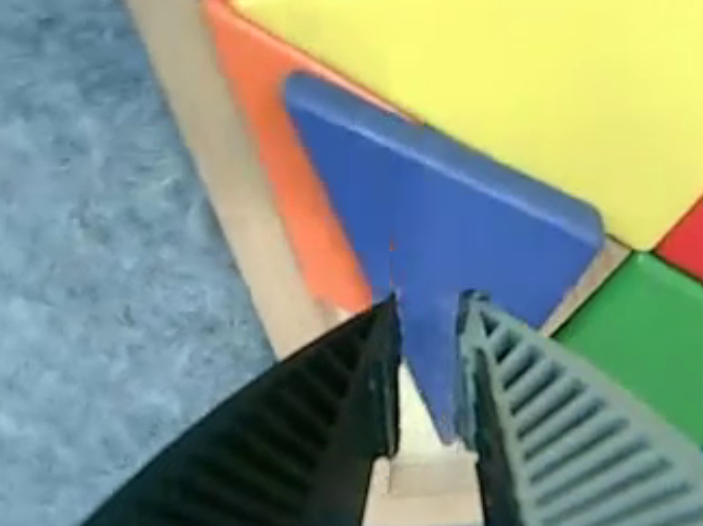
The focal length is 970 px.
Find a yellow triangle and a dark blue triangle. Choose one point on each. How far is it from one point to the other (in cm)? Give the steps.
Yellow triangle: pixel (611, 50), depth ≈ 12.5 cm
Dark blue triangle: pixel (442, 224), depth ≈ 13.4 cm
Gap across the image ≈ 3.1 cm
Depth gap = 13.4 − 12.5 = 0.9 cm
Distance = √(gap across the image² + depth gap²) = √(3.1² + 0.9²) = 3.2 cm
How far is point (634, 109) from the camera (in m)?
0.129
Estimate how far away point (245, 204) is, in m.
0.142
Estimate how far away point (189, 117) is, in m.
0.135
